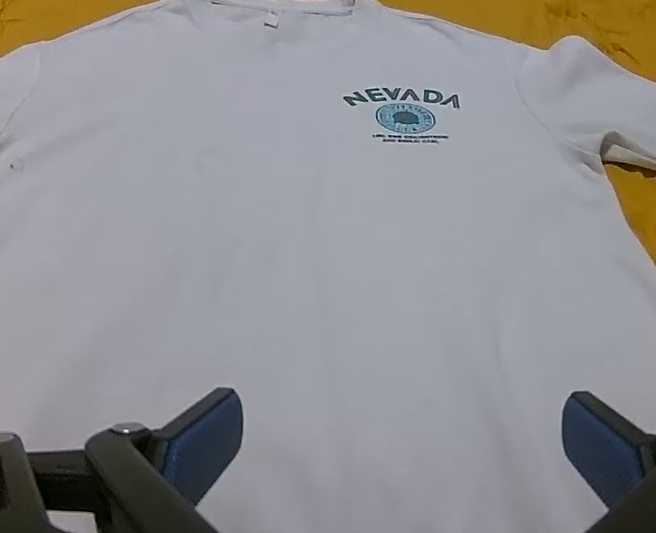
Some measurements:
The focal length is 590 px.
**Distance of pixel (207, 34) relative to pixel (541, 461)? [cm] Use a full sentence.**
The segment joining pixel (541, 461) and pixel (207, 34) has a length of 49.9 centimetres.

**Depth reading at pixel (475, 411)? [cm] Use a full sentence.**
In camera coordinates, pixel (475, 411) has a depth of 26.5 centimetres.

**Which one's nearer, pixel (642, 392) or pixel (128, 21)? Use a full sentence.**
Of pixel (642, 392) and pixel (128, 21), nearest the camera position is pixel (642, 392).

